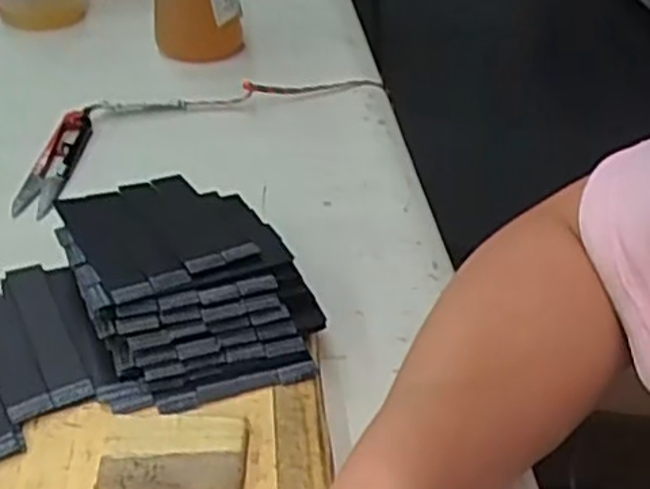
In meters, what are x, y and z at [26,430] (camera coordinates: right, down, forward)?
(-0.119, 0.074, 0.337)

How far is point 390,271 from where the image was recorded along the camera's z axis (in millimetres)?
440

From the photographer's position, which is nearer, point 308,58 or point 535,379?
point 535,379

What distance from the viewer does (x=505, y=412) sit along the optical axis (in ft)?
0.97

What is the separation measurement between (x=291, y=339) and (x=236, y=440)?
6.0cm

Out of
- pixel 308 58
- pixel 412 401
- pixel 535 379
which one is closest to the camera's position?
pixel 412 401

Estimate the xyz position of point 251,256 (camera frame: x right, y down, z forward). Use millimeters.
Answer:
(-34, 6, 385)

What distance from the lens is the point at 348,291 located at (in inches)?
16.71

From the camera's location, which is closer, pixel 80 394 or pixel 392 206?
pixel 80 394

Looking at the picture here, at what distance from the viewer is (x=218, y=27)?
65.7cm

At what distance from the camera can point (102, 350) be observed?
0.36m

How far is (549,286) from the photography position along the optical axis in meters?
0.34

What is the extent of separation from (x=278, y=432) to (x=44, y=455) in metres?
0.09

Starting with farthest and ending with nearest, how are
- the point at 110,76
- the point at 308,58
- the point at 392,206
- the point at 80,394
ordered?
the point at 308,58, the point at 110,76, the point at 392,206, the point at 80,394

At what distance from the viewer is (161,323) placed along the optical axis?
0.36 m

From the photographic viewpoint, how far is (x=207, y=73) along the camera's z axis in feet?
2.06

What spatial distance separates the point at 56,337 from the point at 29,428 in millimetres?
47

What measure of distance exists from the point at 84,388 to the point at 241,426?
71mm

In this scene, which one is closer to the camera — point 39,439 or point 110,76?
point 39,439

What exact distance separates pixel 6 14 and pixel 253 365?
0.49m

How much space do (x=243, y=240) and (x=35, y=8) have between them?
41.8 centimetres

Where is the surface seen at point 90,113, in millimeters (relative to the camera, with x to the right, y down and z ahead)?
(-157, -88, 572)

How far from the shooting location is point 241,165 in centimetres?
52.1
